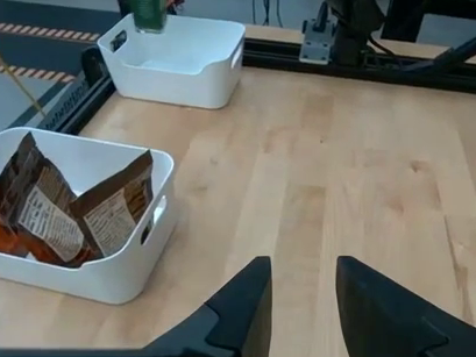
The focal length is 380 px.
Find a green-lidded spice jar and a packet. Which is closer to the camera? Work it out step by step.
Green-lidded spice jar: at (151, 25), depth ≈ 54.1 cm
Packet: at (107, 209), depth ≈ 29.7 cm
Compare the depths: 29.7 < 54.1
Answer: packet
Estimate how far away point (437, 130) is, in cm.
56.2
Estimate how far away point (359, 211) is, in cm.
44.4
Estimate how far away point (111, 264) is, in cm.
29.5
